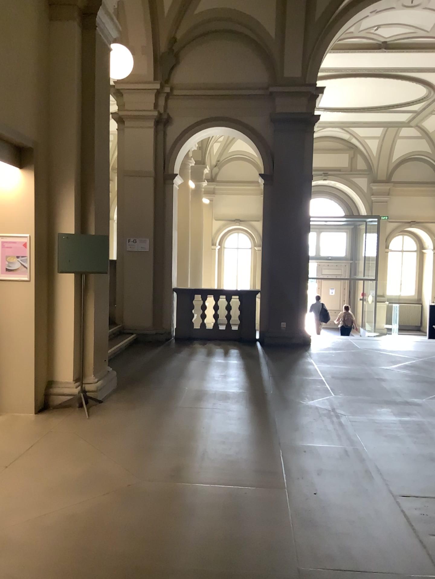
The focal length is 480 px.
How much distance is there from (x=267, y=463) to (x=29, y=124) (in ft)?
12.6

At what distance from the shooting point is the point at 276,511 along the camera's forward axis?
3.01 meters

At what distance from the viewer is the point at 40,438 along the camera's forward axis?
162 inches

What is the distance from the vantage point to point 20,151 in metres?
4.62

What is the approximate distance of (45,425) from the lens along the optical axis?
449cm

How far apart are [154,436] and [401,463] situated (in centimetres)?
203

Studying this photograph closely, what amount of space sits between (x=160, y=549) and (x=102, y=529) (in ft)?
1.34

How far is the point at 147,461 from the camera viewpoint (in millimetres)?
3697

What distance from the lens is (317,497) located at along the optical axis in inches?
126

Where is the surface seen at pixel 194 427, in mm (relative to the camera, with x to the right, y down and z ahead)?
(-201, 1339, 4473)

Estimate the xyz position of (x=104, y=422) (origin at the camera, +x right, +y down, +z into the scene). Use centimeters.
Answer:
(-106, 132, 455)

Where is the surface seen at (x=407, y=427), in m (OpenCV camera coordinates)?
(1.80, 1.36, 4.56)

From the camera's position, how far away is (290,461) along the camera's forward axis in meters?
3.77

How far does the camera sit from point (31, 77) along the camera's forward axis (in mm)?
4730

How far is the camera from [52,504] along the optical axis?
3.03 meters
